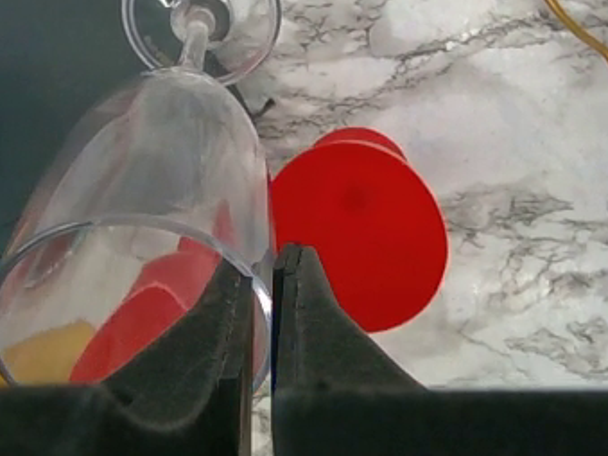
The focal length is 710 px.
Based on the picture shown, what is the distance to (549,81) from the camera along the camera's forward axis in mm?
441

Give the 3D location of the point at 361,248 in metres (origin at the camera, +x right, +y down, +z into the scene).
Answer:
(0.025, 0.009, 0.307)

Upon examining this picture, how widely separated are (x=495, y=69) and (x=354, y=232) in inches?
7.82

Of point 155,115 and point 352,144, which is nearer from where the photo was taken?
point 155,115

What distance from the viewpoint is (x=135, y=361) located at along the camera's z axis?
0.088 meters

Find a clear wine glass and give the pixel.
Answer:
(167, 184)

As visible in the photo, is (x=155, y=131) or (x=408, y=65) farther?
(x=408, y=65)

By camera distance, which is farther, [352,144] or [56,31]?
[56,31]

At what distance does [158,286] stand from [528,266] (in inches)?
14.25

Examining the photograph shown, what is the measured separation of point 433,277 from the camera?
306mm

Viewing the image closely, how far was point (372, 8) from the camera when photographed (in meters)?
0.441

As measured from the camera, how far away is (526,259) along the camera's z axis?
466 millimetres

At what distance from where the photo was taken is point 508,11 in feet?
1.424

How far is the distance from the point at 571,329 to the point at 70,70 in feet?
1.191

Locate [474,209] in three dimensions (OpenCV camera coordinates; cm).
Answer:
(11.2, -1.3, 46.2)

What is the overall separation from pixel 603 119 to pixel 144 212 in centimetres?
39.1

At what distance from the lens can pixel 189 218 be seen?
12.8cm

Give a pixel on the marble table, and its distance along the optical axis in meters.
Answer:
(535, 201), 0.457 meters

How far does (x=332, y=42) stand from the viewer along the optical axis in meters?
0.448
